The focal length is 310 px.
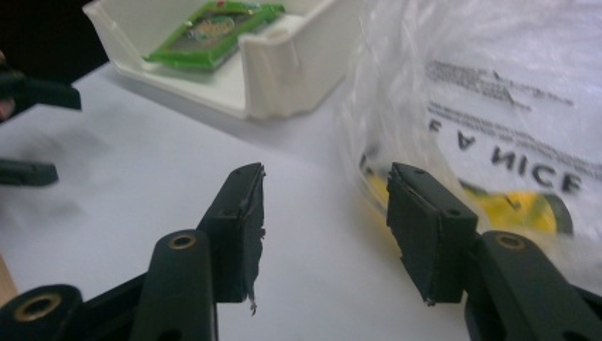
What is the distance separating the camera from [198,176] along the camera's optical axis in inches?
9.83

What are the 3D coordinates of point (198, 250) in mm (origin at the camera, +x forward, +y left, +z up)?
(65, 22, -17)

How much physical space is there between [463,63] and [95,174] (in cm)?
33.5

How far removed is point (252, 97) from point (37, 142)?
0.867 feet

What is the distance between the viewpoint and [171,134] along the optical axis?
292mm

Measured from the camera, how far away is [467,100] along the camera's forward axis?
0.231m

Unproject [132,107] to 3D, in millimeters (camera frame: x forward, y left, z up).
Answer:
(335, 183, 68)

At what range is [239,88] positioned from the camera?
31.3cm

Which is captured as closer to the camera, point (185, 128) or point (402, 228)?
point (402, 228)

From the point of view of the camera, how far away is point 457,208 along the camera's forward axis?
73mm

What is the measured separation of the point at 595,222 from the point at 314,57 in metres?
0.193

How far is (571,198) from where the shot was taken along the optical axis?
168mm

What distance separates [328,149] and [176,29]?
31.3cm

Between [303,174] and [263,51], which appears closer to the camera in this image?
[263,51]

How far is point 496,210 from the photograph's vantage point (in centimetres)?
16.8

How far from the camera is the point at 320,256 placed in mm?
187

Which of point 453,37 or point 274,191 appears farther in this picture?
point 453,37
